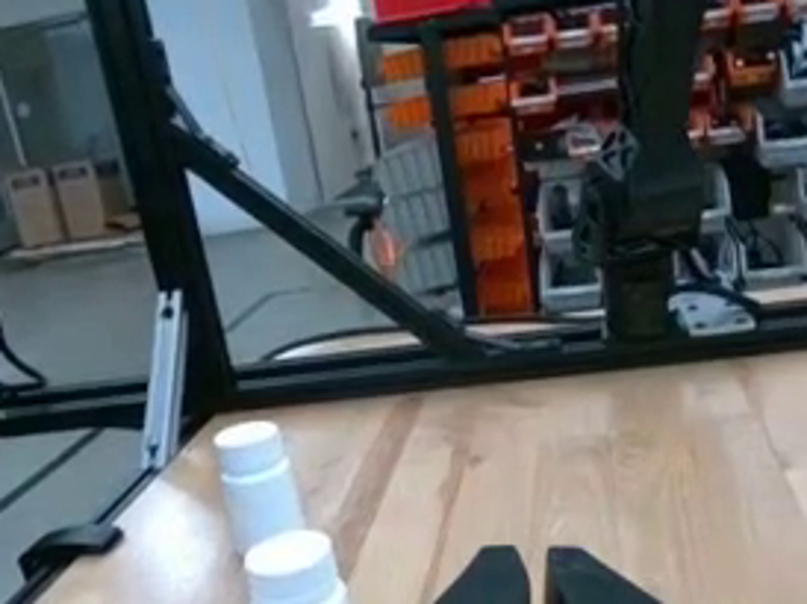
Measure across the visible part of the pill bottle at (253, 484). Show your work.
Physical span ≈ 3.9 cm
Edges: (225, 492), (293, 475)
Span in the image = √((293 − 225)² + (492 − 475)²) = 70 px
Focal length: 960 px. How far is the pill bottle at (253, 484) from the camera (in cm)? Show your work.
Distance = focal length × physical span / span in the image = 960 × 3.9 / 70 = 53.5 cm
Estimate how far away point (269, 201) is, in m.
0.742
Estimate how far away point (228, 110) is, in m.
4.638
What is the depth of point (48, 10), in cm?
460.1
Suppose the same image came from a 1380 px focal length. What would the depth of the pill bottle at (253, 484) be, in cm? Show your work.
Distance = focal length × physical span / span in the image = 1380 × 3.9 / 70 = 76.9 cm
